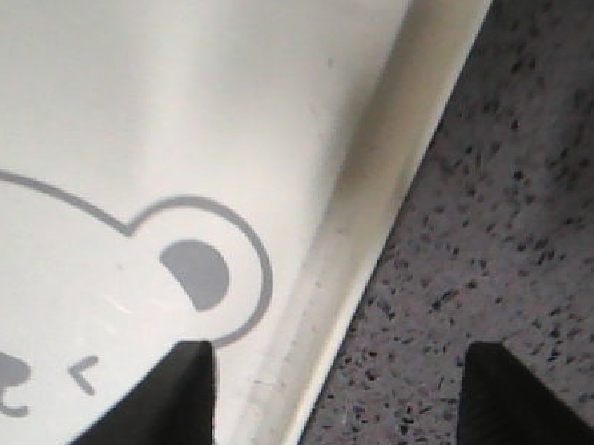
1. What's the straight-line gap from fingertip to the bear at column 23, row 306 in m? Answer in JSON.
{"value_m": 0.083}
